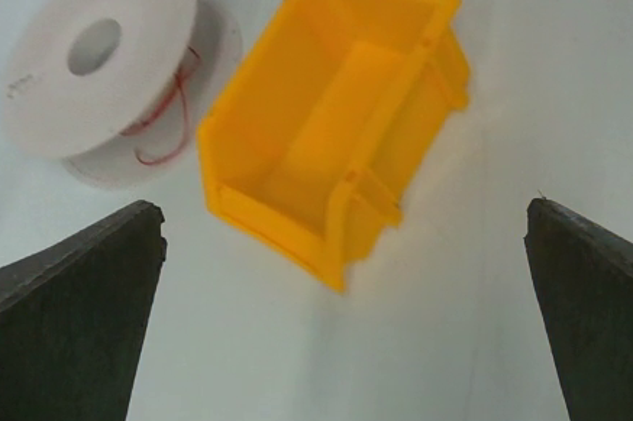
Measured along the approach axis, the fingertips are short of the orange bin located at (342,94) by 0.24 m.
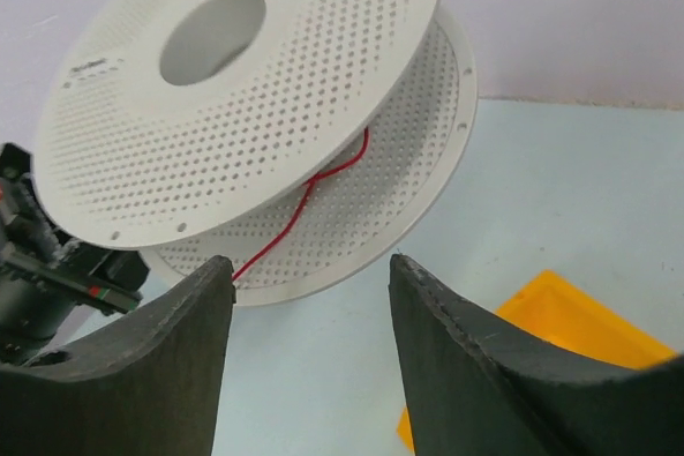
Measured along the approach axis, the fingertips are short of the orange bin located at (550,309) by 0.12 m.
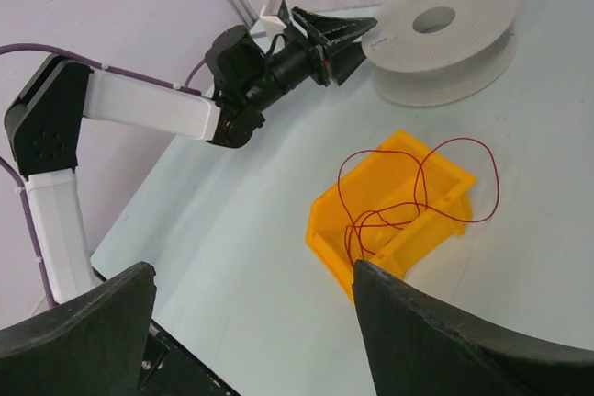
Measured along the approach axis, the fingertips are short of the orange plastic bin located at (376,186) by 0.27 m.
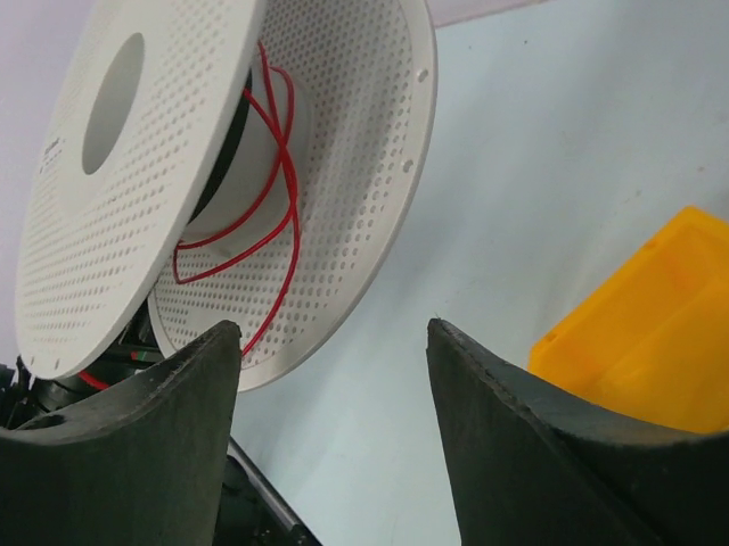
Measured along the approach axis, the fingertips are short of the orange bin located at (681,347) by 0.10 m.
